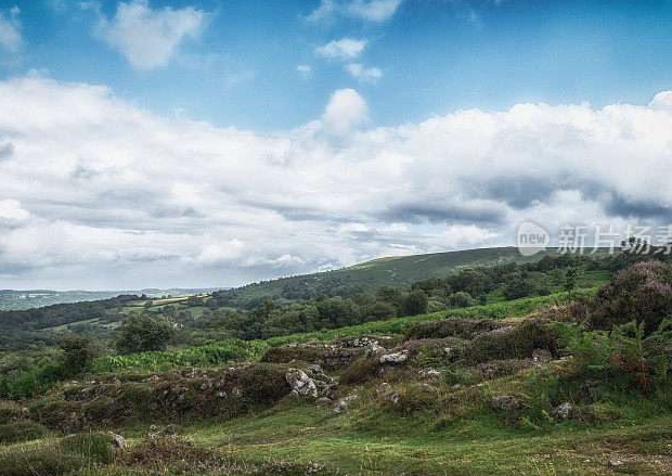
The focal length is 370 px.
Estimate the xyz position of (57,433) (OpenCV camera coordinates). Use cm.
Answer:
(-1361, 960, 1735)

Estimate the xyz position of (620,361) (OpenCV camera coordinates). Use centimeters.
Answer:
(754, 333, 1000)

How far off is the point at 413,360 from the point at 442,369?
3390 mm

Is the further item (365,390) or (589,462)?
(365,390)

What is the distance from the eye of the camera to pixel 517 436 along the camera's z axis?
8936 millimetres

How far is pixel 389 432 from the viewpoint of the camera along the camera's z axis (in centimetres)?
1120

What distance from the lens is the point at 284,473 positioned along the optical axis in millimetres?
7051

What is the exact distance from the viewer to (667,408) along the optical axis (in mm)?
8480

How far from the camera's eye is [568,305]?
20.9m

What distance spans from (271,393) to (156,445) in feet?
31.8

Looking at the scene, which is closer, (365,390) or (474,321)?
(365,390)

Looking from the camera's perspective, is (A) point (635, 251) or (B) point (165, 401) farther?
(A) point (635, 251)

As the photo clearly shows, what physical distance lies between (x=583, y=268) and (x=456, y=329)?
2767 inches

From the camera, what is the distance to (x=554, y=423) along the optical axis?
892 centimetres

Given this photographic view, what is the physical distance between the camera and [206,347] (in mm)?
37325

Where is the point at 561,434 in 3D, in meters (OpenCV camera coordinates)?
(4.98, 4.38, 8.27)

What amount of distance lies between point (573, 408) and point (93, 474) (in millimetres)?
11136

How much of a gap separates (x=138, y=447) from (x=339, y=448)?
233 inches

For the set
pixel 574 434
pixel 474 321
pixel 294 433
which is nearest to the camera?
pixel 574 434

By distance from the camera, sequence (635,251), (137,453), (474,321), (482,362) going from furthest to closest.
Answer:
(635,251)
(474,321)
(482,362)
(137,453)

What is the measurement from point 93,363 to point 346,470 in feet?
106

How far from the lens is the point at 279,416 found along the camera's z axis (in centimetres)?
1657

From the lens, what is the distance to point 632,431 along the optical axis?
24.9 feet
